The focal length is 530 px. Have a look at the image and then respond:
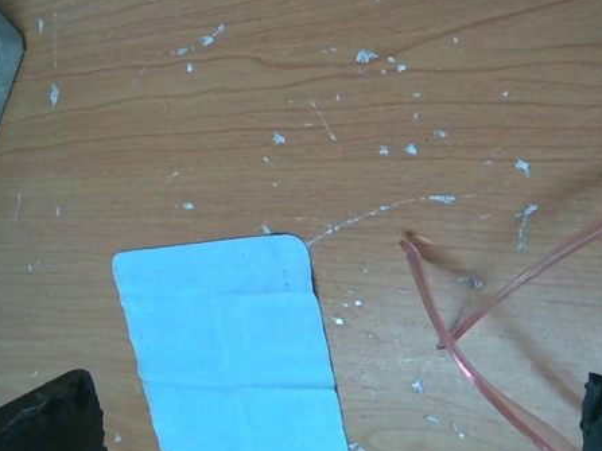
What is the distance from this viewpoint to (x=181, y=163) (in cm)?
27.9

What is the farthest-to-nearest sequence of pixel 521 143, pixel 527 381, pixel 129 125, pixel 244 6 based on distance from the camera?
pixel 129 125 → pixel 244 6 → pixel 527 381 → pixel 521 143

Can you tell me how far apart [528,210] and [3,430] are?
187 mm

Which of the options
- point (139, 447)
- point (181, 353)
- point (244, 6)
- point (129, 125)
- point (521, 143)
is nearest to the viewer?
point (521, 143)

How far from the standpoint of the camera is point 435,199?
0.720 ft

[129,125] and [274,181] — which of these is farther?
[129,125]

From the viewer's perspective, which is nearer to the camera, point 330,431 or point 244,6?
point 244,6

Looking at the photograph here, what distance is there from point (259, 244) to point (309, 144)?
0.059 meters

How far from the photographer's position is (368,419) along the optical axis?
0.861 feet

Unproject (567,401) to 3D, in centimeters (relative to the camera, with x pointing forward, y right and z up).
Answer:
(21.3, 11.2, -7.4)

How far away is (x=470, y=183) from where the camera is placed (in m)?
0.211

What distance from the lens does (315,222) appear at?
0.819 ft

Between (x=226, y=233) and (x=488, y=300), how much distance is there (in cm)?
13.3

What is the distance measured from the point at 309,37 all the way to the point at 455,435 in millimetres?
193

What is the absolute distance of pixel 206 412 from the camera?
31.4 cm

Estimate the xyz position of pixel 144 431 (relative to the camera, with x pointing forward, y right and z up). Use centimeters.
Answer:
(34.5, -10.0, -13.2)

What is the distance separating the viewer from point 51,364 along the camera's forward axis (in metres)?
0.375

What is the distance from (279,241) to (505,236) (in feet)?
0.351

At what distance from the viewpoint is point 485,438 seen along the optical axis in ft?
0.770

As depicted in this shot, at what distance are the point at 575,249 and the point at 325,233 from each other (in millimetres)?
108

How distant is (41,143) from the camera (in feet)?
1.071

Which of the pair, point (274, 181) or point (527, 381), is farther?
point (274, 181)

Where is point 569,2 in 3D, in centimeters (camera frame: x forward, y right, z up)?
(17.9, 9.5, 8.0)
